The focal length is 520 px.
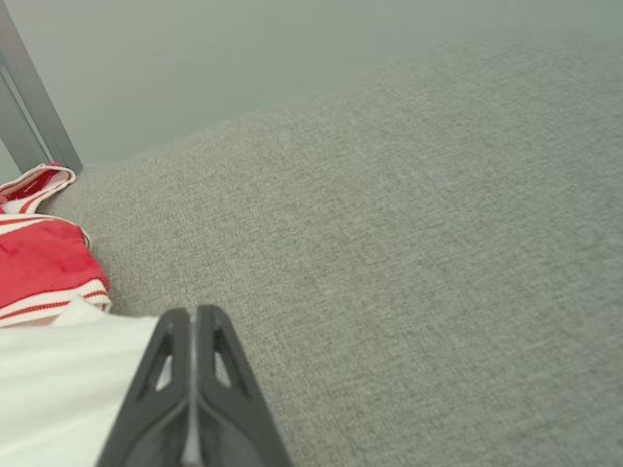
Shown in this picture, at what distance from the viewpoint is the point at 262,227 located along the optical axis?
230 mm

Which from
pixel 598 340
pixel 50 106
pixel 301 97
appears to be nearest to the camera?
pixel 598 340

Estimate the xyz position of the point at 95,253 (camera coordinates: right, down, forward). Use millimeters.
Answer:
(-102, 9, 233)

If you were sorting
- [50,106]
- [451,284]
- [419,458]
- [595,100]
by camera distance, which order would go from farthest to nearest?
[50,106] > [595,100] > [451,284] > [419,458]

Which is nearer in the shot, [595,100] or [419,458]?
[419,458]

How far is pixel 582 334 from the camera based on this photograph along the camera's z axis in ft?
0.558

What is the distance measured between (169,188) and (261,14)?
0.390 meters

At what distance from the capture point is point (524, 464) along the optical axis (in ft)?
0.457

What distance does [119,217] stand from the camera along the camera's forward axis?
257mm

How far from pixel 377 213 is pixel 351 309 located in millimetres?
56

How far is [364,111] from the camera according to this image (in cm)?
31.3

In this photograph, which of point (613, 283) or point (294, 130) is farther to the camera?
point (294, 130)

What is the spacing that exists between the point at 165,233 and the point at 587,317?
0.531 ft

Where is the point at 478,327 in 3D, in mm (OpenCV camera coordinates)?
(50, 30, 175)

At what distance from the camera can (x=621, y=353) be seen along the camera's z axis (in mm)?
164

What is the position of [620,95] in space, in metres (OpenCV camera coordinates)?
(0.140, -0.063, 0.287)

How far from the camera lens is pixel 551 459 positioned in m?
0.140

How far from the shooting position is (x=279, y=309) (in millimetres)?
187

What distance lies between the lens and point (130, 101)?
59.7 centimetres

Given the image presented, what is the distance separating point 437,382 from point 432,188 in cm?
10.1

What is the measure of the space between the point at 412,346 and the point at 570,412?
42 millimetres

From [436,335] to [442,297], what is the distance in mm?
17

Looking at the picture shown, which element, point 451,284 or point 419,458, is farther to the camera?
point 451,284
